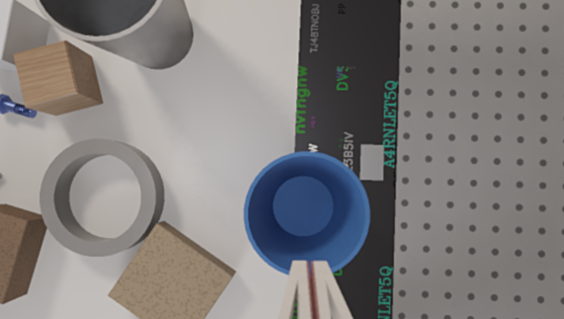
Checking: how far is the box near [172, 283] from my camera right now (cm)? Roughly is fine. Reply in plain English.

That's 34 cm.

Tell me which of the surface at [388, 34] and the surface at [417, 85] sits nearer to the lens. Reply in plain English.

The surface at [388, 34] is the nearer one.

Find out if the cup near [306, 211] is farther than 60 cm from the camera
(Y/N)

N

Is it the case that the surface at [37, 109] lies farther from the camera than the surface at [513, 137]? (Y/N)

N

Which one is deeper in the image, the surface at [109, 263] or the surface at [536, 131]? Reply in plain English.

The surface at [536, 131] is farther.

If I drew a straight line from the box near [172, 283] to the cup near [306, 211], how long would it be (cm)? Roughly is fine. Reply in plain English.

Straight line: 13 cm.

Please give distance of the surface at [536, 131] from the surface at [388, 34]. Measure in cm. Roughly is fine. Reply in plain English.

Approximately 88 cm.

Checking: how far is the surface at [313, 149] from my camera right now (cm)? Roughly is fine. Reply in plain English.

About 36 cm from the camera.

